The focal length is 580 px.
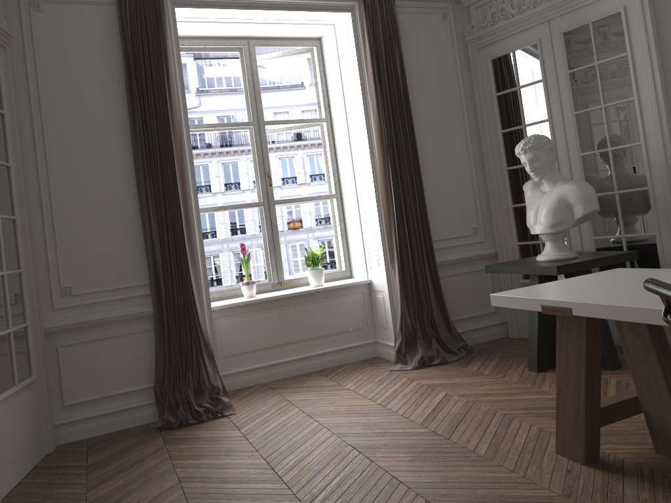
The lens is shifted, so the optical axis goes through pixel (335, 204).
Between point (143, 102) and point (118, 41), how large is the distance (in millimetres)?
486

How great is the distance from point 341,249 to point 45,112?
9.20 feet

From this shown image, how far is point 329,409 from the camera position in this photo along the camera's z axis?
3.82 meters

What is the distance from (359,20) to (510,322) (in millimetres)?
2978

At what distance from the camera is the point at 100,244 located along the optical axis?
4.06 m

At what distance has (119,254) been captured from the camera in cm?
410

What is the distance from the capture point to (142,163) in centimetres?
410

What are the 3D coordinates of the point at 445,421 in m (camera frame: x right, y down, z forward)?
(0.63, 1.24, 3.32)

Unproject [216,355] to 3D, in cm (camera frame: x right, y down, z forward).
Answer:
(-88, 112, 429)

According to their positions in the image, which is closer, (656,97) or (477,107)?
(656,97)

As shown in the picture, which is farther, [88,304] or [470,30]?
[470,30]

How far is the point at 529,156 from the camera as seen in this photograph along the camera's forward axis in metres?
4.14

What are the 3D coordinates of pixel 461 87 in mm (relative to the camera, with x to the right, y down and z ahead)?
(1165, -1082, 5351)

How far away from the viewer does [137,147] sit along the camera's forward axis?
4126 millimetres

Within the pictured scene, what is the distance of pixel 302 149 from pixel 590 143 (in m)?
4.58

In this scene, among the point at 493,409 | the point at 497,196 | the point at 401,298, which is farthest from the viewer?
the point at 497,196

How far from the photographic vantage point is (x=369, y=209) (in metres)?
5.05

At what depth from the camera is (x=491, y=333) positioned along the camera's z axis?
5.21 meters

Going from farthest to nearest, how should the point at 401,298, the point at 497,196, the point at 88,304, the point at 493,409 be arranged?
the point at 497,196
the point at 401,298
the point at 88,304
the point at 493,409

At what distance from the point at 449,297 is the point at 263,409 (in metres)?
1.95

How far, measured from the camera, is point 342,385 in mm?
4362

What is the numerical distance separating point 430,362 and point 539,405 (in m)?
1.31

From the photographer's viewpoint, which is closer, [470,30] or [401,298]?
[401,298]
